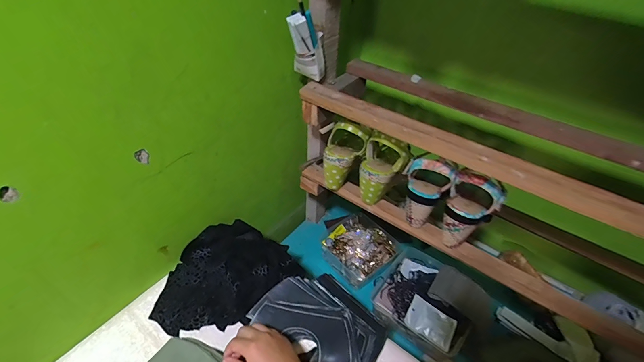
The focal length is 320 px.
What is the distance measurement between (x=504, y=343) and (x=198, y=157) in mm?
704

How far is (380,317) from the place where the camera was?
0.714m

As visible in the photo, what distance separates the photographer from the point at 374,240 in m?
0.807

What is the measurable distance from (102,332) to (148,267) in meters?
0.123

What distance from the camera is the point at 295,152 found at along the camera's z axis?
0.814 metres

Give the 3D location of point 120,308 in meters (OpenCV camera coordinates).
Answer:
(-0.351, 0.222, 0.557)

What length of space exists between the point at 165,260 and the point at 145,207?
5.20 inches

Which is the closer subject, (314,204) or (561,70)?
(561,70)

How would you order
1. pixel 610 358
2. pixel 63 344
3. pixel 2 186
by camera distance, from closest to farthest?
1. pixel 2 186
2. pixel 63 344
3. pixel 610 358

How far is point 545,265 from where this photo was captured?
860 mm

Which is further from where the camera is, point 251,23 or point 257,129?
point 257,129

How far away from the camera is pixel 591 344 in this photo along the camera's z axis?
2.167 feet

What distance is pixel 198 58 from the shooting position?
0.484 m

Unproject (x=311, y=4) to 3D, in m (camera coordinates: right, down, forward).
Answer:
(-0.019, -0.318, 0.576)

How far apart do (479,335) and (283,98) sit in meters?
0.645

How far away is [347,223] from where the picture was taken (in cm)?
85.8

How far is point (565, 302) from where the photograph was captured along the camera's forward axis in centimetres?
51.2

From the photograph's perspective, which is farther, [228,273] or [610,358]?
[610,358]

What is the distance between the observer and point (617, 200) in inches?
15.96

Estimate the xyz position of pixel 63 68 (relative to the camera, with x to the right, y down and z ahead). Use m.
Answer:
(-0.285, -0.124, 0.353)

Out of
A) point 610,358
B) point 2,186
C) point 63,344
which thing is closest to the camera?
point 2,186

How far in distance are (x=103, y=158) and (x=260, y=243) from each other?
31.4 centimetres

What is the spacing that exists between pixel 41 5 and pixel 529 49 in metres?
0.763
